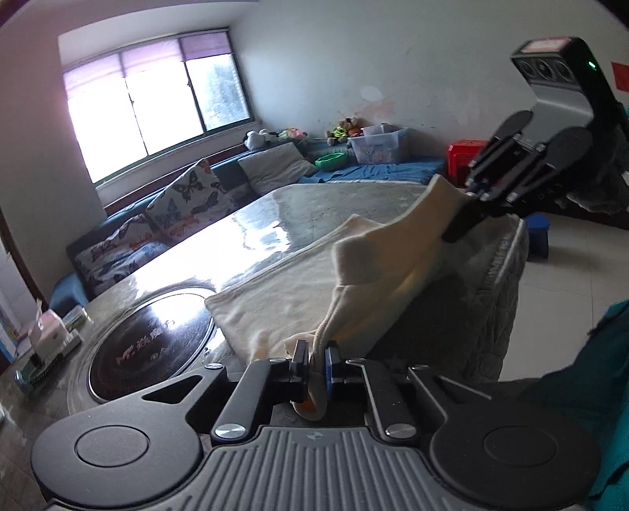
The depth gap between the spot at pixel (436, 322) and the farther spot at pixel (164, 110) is 212.8 cm.
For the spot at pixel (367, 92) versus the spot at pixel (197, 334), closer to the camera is the spot at pixel (197, 334).
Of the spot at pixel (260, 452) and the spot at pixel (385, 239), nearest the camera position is the spot at pixel (260, 452).
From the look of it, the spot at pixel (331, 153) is 242.4 cm from the camera.
